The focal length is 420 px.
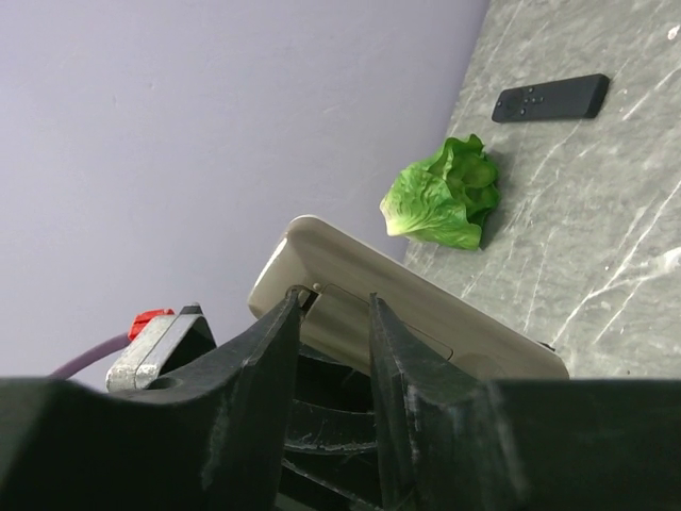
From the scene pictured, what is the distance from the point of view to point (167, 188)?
0.596 metres

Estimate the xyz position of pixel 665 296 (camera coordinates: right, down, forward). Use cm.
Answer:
(21.1, 2.9, 27.5)

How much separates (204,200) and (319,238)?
508mm

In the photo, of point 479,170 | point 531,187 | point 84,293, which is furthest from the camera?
point 84,293

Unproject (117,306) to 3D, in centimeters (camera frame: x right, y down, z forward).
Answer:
(-34.1, 7.8, 61.4)

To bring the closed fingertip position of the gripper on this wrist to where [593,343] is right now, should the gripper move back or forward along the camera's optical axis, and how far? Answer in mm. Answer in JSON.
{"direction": "forward", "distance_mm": 166}

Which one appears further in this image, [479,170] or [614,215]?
[479,170]

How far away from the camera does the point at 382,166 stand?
65.9 cm

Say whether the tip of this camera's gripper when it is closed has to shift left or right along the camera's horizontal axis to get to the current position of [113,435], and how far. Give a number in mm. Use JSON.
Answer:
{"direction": "left", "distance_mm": 17}

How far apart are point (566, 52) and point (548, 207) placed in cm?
16.9

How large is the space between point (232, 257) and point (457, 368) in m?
0.587

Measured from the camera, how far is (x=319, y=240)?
0.490 ft

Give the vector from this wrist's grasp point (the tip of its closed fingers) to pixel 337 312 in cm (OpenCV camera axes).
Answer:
(0.1, 0.3, 0.5)

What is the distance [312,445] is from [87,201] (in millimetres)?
561

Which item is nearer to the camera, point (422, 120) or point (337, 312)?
point (337, 312)

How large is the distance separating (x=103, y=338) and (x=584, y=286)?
0.632 meters

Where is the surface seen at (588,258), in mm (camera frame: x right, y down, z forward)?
(196, 4, 339)

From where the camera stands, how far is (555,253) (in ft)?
1.224

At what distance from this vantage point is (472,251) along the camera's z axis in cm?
49.0

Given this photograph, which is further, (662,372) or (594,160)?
(594,160)

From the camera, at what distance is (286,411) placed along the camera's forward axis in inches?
4.40

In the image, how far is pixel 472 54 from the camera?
61.9 cm

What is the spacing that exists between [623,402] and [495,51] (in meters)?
0.626

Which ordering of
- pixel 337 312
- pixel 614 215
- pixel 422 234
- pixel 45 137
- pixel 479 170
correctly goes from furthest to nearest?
pixel 45 137
pixel 422 234
pixel 479 170
pixel 614 215
pixel 337 312

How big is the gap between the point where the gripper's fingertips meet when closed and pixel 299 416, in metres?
0.055

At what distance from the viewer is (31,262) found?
1.886ft

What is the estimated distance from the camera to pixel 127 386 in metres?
0.157
